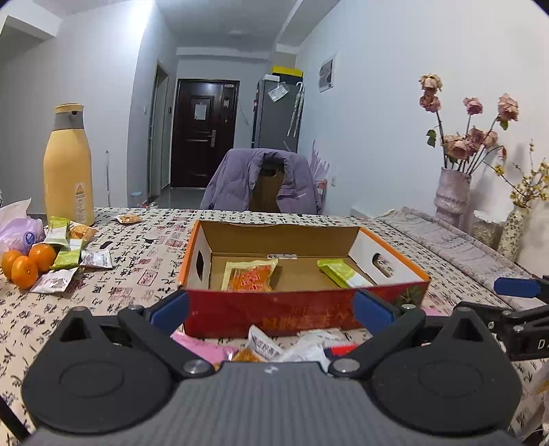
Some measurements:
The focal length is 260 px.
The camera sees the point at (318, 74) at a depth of two thousand four hundred forty-four millimetres.
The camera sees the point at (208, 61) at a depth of three thousand nine hundred ninety-four millimetres.
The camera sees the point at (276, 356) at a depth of two hundred thirty-four millimetres.
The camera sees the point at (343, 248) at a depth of five hundred twenty millimetres.
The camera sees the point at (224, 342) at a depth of two hundred sixty-five millimetres.
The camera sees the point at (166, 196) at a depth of three thousand nine hundred thirty-five millimetres.
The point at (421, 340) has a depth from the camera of eighty millimetres.
